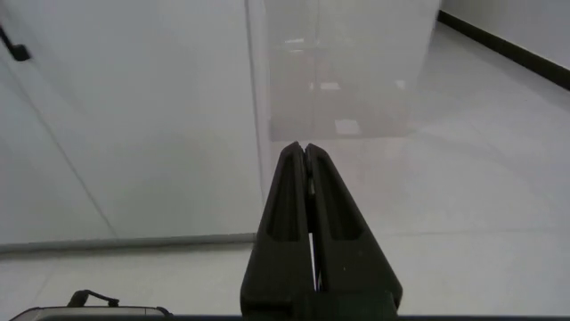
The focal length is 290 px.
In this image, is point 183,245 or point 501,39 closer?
point 183,245

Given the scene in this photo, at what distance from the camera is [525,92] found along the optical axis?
1394 millimetres

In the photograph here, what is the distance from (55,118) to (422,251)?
90.9 centimetres

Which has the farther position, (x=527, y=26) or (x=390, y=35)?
(x=527, y=26)

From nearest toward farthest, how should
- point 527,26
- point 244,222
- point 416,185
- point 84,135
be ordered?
point 84,135 → point 244,222 → point 416,185 → point 527,26

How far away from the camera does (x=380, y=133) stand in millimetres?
1312

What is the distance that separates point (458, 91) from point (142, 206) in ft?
4.833

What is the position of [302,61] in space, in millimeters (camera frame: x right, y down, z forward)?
(73, -380, 1082)

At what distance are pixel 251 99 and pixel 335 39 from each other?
672mm

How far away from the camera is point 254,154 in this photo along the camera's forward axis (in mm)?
590

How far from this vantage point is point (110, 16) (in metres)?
0.423

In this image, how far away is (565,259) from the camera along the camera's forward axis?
774 millimetres

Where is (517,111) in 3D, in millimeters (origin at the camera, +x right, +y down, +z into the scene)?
(1040, -232, 1278)

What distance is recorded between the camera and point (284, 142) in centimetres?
128.3

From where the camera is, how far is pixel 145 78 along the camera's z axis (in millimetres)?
483

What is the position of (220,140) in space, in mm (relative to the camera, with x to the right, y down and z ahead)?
(-121, -44, 567)

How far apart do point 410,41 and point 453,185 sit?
537mm

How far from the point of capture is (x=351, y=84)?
3.785ft

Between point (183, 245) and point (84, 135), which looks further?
point (183, 245)

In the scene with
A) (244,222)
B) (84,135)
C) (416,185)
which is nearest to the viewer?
(84,135)

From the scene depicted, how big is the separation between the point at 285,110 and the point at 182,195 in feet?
2.181

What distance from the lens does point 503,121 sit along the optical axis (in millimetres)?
1220

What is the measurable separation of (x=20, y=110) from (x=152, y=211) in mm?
319
